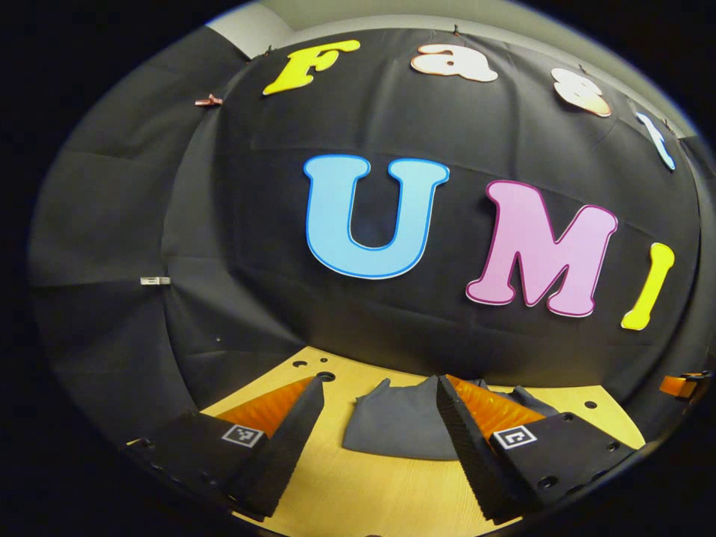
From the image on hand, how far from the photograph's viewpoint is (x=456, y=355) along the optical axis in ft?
1.784

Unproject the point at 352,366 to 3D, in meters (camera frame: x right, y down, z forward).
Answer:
(-0.022, 0.330, 0.657)

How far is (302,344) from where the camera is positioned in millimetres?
755

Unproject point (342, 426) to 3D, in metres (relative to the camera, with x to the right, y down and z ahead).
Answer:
(-0.043, 0.373, 0.395)

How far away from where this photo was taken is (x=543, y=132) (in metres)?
0.335

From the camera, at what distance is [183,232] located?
571 mm

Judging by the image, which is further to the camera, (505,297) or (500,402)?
(505,297)

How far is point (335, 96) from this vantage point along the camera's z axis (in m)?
0.481

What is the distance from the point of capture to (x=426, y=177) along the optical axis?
1.507 ft

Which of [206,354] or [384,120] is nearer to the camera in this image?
[384,120]

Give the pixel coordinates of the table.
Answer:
[368,492]

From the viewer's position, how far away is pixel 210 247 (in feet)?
2.116

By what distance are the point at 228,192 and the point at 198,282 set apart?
1.054 ft

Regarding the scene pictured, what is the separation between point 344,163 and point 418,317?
449mm

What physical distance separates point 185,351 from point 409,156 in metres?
0.883

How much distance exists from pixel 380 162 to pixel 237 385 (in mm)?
871

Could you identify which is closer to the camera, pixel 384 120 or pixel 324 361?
pixel 384 120

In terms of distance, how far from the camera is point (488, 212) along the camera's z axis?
429 millimetres

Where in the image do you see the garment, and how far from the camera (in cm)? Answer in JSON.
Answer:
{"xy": [397, 425], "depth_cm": 41.2}
